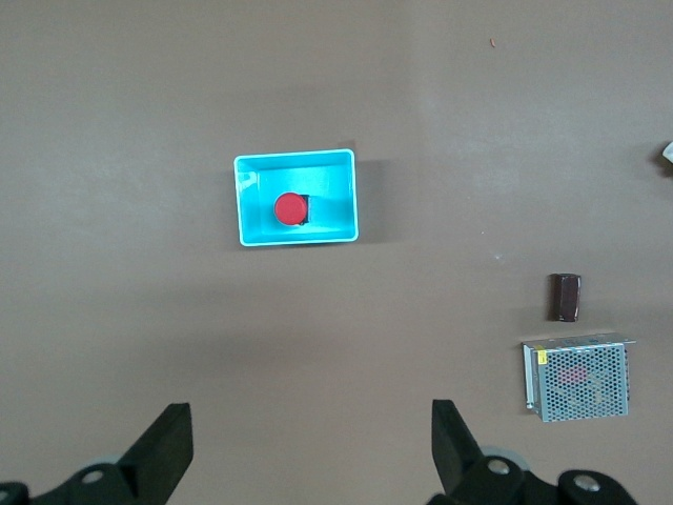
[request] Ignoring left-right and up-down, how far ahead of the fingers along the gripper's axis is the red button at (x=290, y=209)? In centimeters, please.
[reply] Around 32.6 cm.
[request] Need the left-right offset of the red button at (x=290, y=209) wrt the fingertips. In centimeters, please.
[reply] Left by 4.8 cm.
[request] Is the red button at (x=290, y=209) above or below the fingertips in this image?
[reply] Above.
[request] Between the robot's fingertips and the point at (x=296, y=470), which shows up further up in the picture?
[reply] The robot's fingertips.
